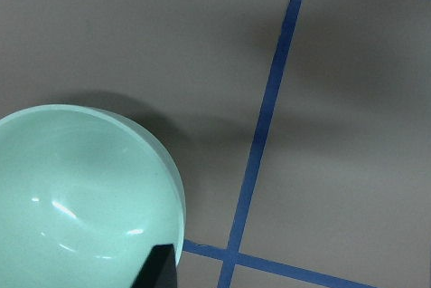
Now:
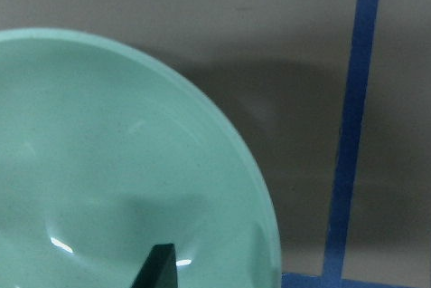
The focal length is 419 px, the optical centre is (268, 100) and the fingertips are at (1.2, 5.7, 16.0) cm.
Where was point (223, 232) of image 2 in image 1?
[158, 220]
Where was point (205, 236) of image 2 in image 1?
[151, 219]
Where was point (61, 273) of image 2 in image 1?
[66, 228]
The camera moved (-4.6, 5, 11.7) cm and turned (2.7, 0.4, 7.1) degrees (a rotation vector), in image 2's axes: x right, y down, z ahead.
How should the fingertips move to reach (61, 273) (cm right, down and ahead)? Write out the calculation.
Match in image 1: (66, 228)
Lens distortion: small, but the parallax is too slight for a reliable depth
Estimated depth ≈ 19.1 cm
Right of the camera = (x − centre x) × depth ÷ focal length = (61 − 268) × 19.1 ÷ 419 = -9.4 cm
Down from the camera = (y − centre y) × depth ÷ focal length = (273 − 100) × 19.1 ÷ 419 = 7.9 cm
From the fingertips = (right, down, depth) − fingertips = (-9.4, 7.9, 19.1) − (1.2, 5.7, 16.0) = (-10.6, 2.2, 3.1) cm
Between the fingers? no
